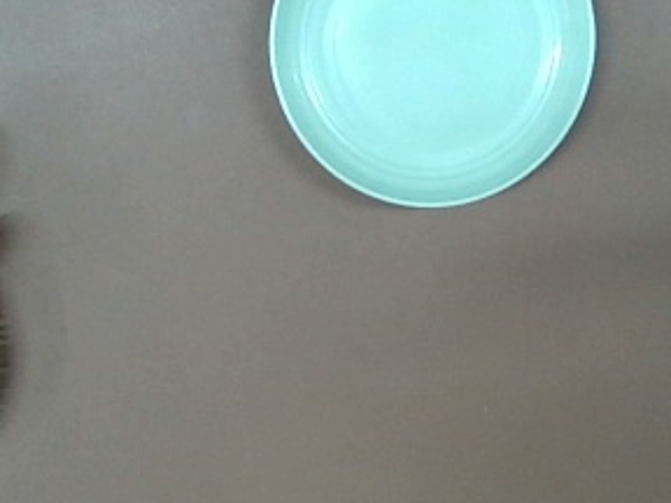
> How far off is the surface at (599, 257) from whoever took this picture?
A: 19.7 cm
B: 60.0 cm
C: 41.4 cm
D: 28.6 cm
B
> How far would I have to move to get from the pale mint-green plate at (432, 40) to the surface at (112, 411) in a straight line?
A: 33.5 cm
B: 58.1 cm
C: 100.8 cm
A
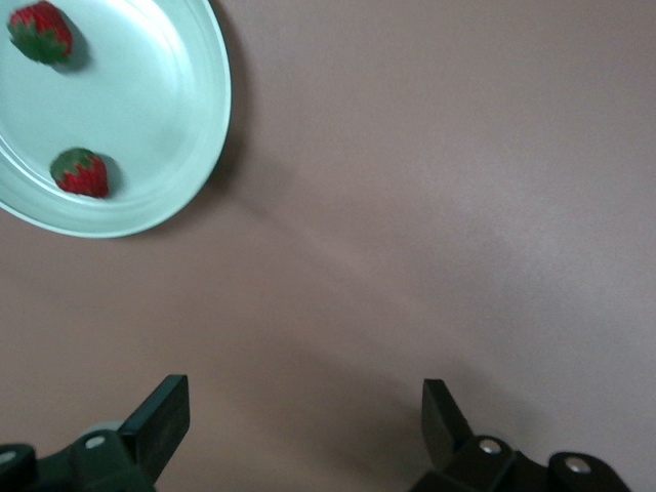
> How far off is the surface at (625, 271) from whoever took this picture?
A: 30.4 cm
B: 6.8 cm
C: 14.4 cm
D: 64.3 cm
A
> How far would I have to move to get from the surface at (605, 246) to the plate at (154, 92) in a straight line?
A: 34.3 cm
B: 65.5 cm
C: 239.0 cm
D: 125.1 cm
A
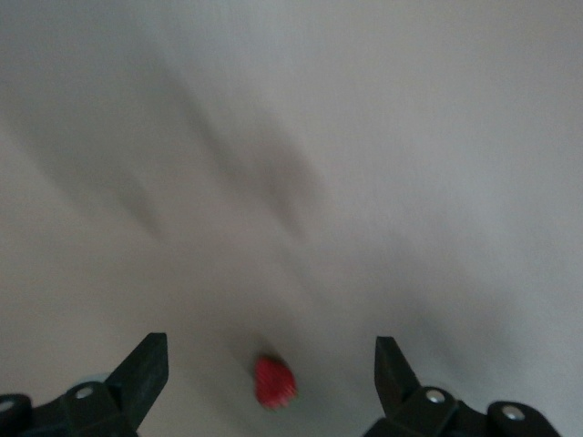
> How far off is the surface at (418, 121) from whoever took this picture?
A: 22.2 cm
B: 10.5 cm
A
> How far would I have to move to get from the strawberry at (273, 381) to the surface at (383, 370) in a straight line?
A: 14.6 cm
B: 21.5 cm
A
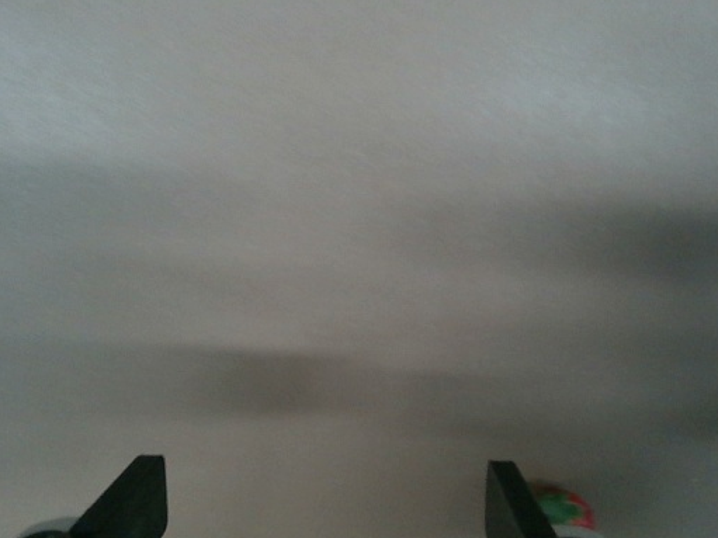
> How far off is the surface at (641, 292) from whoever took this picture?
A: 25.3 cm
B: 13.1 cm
A
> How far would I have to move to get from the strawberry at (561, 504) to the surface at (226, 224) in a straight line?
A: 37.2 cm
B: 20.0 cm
B
